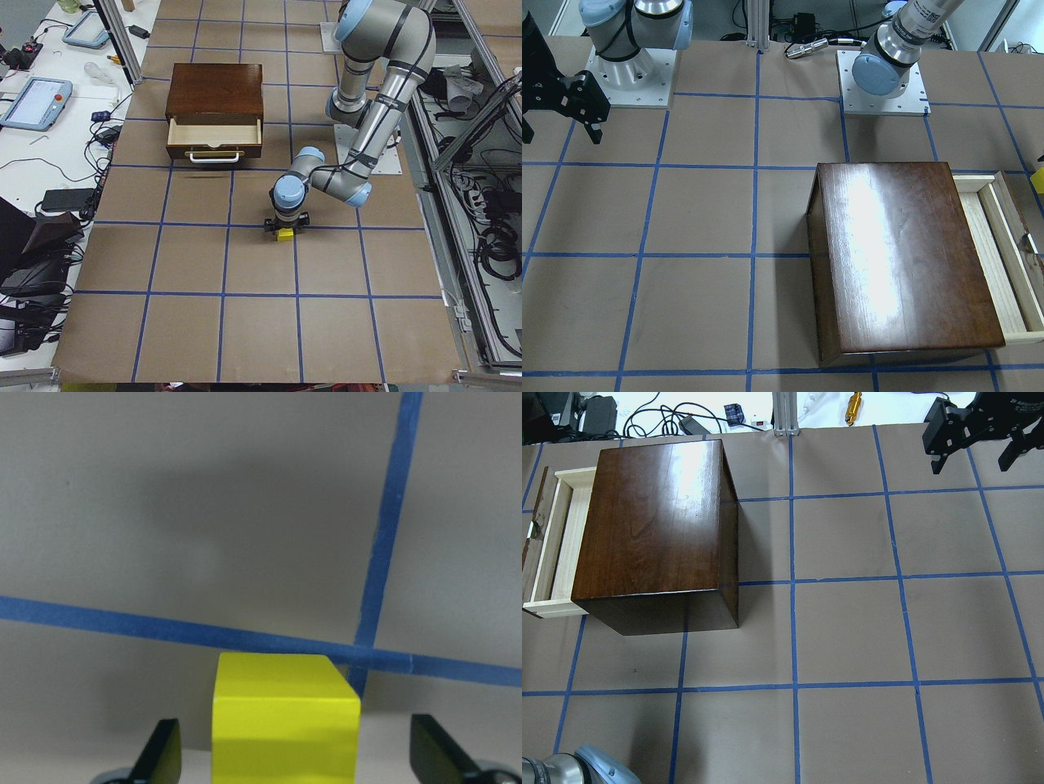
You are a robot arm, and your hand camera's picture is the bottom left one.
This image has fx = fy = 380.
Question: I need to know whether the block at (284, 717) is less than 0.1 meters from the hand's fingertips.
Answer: yep

